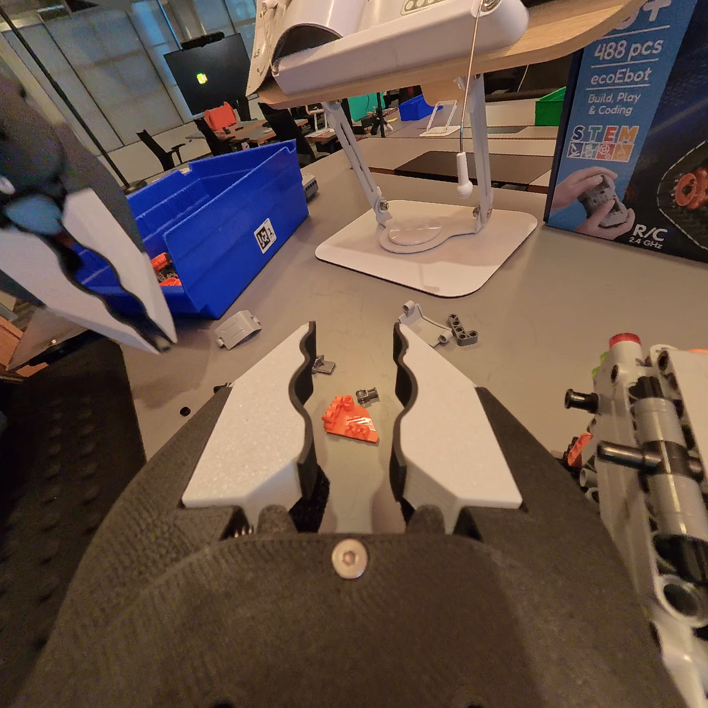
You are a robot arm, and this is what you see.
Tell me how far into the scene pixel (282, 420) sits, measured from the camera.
approximately 80 mm
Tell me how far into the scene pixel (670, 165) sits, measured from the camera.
approximately 214 mm
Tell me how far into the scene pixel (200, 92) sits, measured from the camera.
approximately 4700 mm
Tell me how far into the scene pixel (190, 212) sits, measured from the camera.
approximately 501 mm
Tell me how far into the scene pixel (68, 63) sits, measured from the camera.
approximately 4515 mm
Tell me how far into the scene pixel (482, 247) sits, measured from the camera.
approximately 309 mm
